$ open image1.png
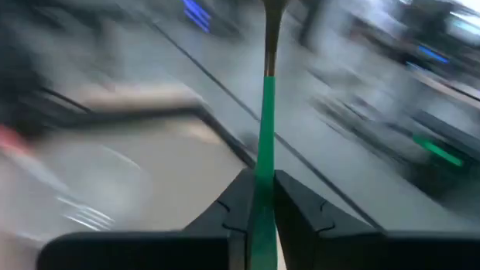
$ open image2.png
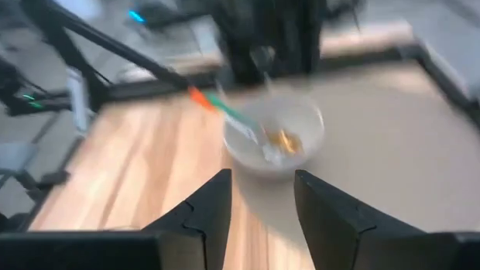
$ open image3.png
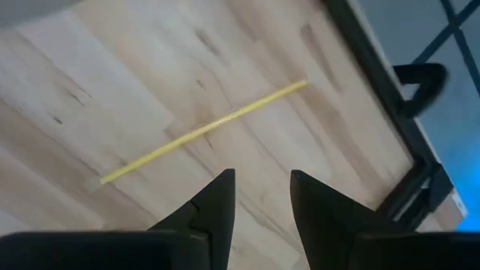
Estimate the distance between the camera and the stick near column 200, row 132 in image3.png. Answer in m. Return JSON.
{"estimate_m": 0.29}
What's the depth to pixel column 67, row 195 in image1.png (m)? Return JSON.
{"estimate_m": 0.37}
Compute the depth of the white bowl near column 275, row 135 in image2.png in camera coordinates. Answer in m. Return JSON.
{"estimate_m": 0.44}
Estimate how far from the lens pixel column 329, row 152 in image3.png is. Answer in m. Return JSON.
{"estimate_m": 0.35}
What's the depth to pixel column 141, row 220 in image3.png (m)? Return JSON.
{"estimate_m": 0.28}
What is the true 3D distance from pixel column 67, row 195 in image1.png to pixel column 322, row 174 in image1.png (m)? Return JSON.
{"estimate_m": 1.95}
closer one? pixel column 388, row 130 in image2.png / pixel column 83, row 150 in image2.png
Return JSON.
{"estimate": "pixel column 388, row 130 in image2.png"}
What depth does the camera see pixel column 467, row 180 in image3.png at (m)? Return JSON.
{"estimate_m": 1.87}
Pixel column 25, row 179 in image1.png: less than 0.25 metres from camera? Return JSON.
{"estimate": false}
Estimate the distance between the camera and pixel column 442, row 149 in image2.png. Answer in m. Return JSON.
{"estimate_m": 0.38}
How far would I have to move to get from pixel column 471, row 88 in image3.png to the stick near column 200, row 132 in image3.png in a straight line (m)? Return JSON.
{"estimate_m": 2.19}
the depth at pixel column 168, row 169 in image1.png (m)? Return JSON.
{"estimate_m": 0.47}
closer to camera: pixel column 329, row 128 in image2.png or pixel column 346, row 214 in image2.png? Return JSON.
{"estimate": "pixel column 346, row 214 in image2.png"}
